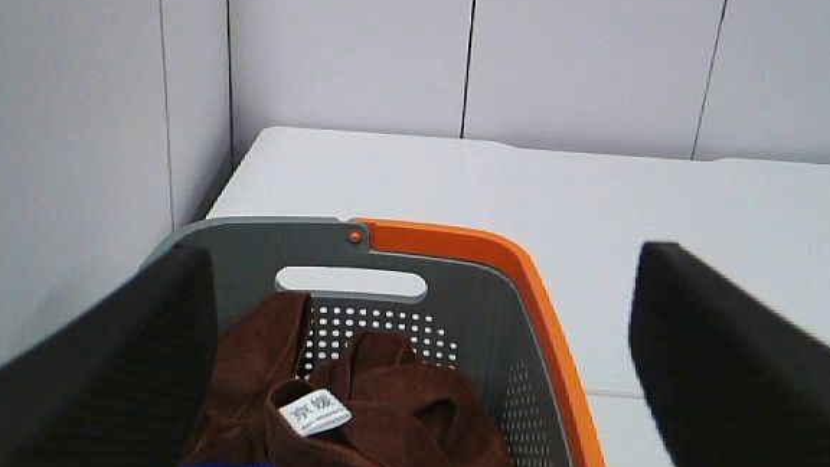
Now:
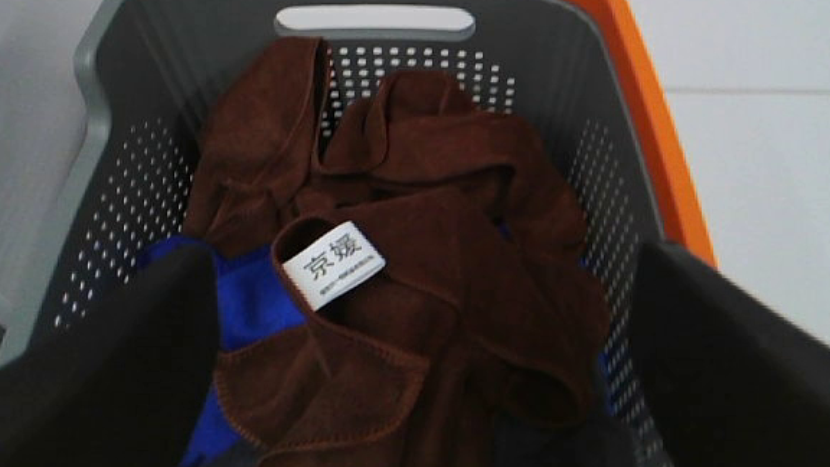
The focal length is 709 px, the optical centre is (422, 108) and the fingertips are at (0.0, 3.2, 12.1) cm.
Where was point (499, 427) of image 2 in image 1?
out of view
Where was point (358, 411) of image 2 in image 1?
out of view
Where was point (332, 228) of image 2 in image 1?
[312, 391]
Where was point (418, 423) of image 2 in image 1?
out of view
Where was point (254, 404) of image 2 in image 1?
out of view
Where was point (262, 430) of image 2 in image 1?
out of view
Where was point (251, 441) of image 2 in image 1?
out of view
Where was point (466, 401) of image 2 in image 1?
out of view
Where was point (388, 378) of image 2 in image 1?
out of view
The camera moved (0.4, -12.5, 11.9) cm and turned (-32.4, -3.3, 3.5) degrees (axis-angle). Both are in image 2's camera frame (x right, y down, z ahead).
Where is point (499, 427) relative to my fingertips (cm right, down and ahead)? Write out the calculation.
Same point in image 1: out of view, so can't triangulate
Estimated depth ≈ 32.3 cm
Right of the camera = (x − centre x) × depth / focal length = (499 − 422) × 32.3 / 709 = 3.5 cm
Down from the camera = (y − centre y) × depth / focal length = (427 − 108) × 32.3 / 709 = 14.5 cm
Offset = (right, down, depth) − fingertips = (3.5, 14.5, 32.3) − (0.0, 3.2, 12.1) = (3.5, 11.3, 20.2) cm
If I closed now, would that point be between the fingertips? no
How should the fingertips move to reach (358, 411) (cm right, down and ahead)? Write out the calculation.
Same point in image 1: out of view, so can't triangulate
Estimated depth ≈ 26.8 cm
Right of the camera = (x − centre x) × depth / focal length = (358 − 422) × 26.8 / 709 = -2.4 cm
Down from the camera = (y − centre y) × depth / focal length = (411 − 108) × 26.8 / 709 = 11.5 cm
Offset = (right, down, depth) − fingertips = (-2.4, 11.5, 26.8) − (0.0, 3.2, 12.1) = (-2.4, 8.3, 14.7) cm
If I closed now, would that point be between the fingertips? no
